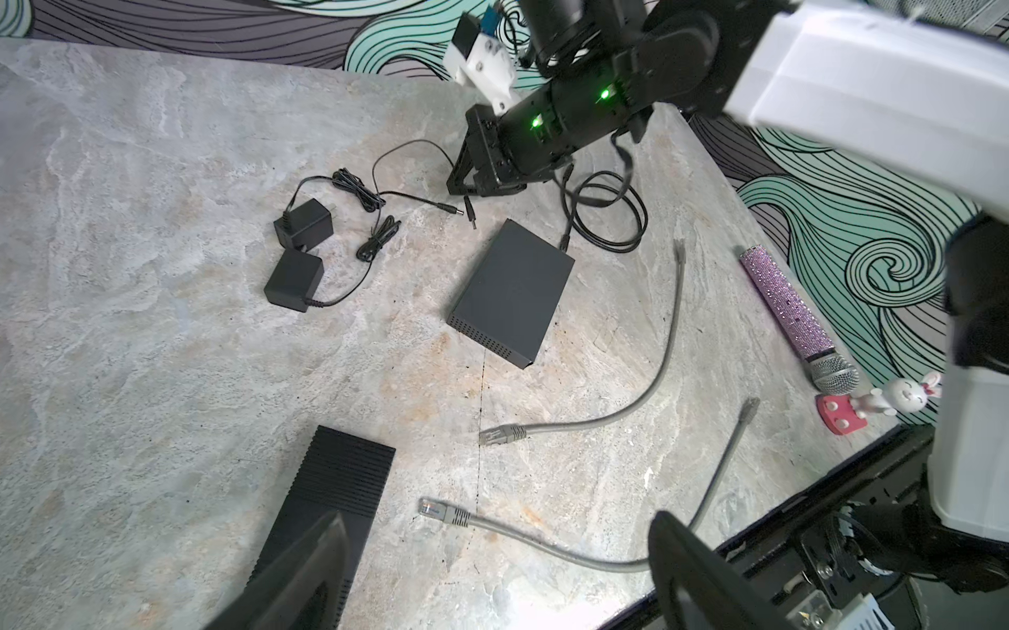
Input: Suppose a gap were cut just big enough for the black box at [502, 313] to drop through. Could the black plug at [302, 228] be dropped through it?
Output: Yes.
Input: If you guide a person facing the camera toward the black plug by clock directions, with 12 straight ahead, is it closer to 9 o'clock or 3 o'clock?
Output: 3 o'clock.
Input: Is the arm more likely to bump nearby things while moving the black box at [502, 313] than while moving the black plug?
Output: Yes.
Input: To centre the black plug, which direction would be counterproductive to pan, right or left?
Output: Right.
